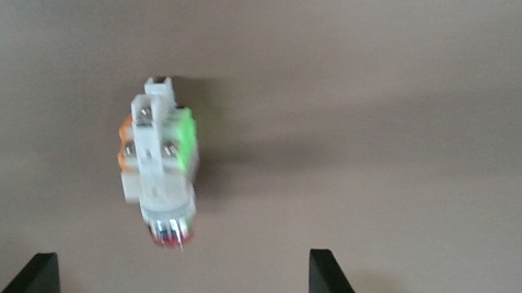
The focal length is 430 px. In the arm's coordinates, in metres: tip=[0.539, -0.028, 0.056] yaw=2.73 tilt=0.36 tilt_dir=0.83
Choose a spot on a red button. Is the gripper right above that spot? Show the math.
Red button: pixel (158, 162)
Spot straight below the gripper: (209, 164)
Error right in the image ≈ -0.018 m
Error up in the image ≈ 0.022 m
Image right, in the arm's axes = (cos(yaw), sin(yaw)) = (cos(2.73), sin(2.73)) = (-0.916, 0.400)
Image up, in the arm's axes = (-sin(yaw), cos(yaw)) = (-0.400, -0.916)
Move = error right × image right + error up × image up = -0.018 × (-0.916, 0.400) + 0.022 × (-0.400, -0.916) = (0.008, -0.027) m
Goal = tip + move = (0.539, -0.028) + (0.008, -0.027) = (0.547, -0.055) m
Distance to move = √(0.008² + (-0.027)²) = 0.028 m
Lined up (within 0.02 m)? 0.028 ≥ 0.02, so no
